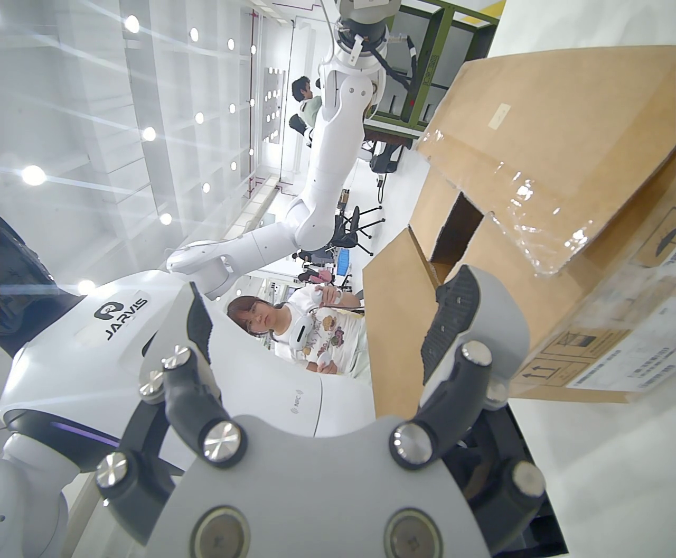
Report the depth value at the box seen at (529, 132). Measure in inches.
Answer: ~6.5 in
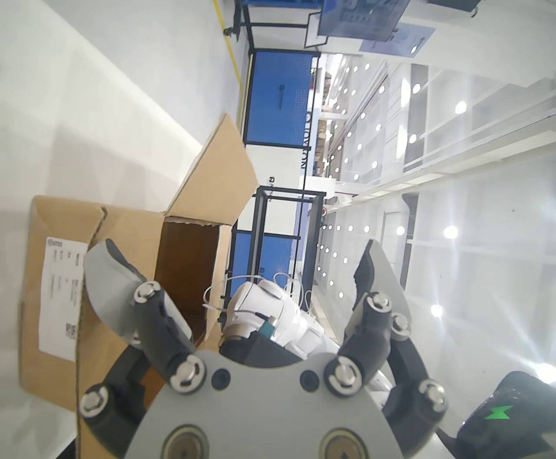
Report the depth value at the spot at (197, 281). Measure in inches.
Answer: ~19.8 in
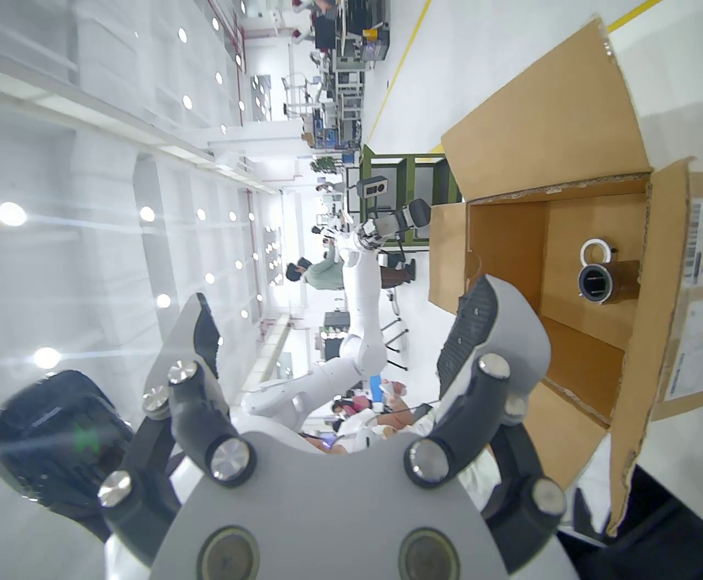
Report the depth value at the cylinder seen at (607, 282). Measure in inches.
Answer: ~12.0 in
